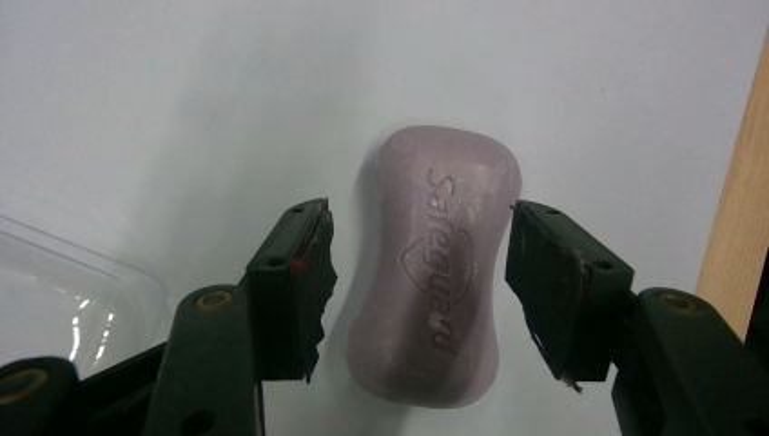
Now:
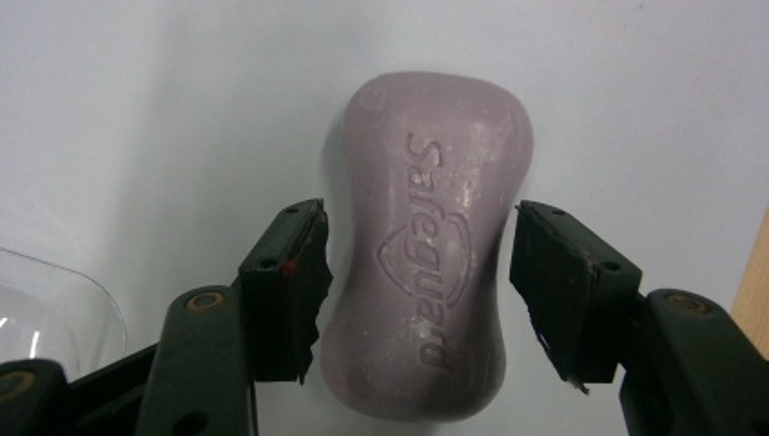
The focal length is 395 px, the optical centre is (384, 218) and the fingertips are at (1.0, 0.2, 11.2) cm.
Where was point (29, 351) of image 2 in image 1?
[104, 331]
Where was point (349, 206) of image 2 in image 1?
[378, 224]
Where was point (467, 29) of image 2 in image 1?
[472, 98]
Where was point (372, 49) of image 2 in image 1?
[398, 108]
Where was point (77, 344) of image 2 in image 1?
[137, 327]
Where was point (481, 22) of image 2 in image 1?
[483, 93]
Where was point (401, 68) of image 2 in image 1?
[424, 122]
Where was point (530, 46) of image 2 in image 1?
[520, 113]
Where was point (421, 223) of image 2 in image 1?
[436, 236]
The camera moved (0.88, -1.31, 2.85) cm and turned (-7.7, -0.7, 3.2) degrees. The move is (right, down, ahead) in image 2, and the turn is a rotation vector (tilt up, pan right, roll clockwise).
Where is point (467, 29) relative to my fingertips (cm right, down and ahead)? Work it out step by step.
In image 1: (472, 98)
Lens distortion: small
Without the rotation = (472, 98) rotated by (7.7, 0.7, -3.2) degrees = (473, 31)
Shift in x = 473 − 467 = 6 px, too small to triangulate
Depth ≈ 12.2 cm
Right of the camera = (x − centre x) × depth ÷ focal length = (467 − 384) × 12.2 ÷ 395 = 2.6 cm
Down from the camera = (y − centre y) × depth ÷ focal length = (29 − 218) × 12.2 ÷ 395 = -5.8 cm
Offset = (right, down, depth) − fingertips = (2.6, -5.8, 12.2) − (1.0, 0.2, 11.2) = (1.6, -6.0, 1.0) cm
If I closed now, would that point be between the fingertips? no
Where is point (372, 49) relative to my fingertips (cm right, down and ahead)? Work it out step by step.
In image 1: (398, 108)
Lens distortion: small
Without the rotation = (398, 108) rotated by (7.7, 0.7, -3.2) degrees = (396, 47)
Shift in x = 396 − 372 = 24 px
Pixels from centre = 396 − 384 = 12 px
Depth = (focal length × move right − pixels from centre × move ahead) ÷ shift = (395 × 0.88 − 12 × 2.85) ÷ 24 = (347.6 − 34.2) ÷ 24 = 313.4 ÷ 24 = 13.1 cm
Right of the camera = (x − centre x) × depth ÷ focal length = (372 − 384) × 13.1 ÷ 395 = -0.4 cm
Down from the camera = (y − centre y) × depth ÷ focal length = (49 − 218) × 13.1 ÷ 395 = -5.6 cm
Offset = (right, down, depth) − fingertips = (-0.4, -5.6, 13.1) − (1.0, 0.2, 11.2) = (-1.4, -5.8, 1.9) cm
If I closed now, would that point be between the fingertips? no
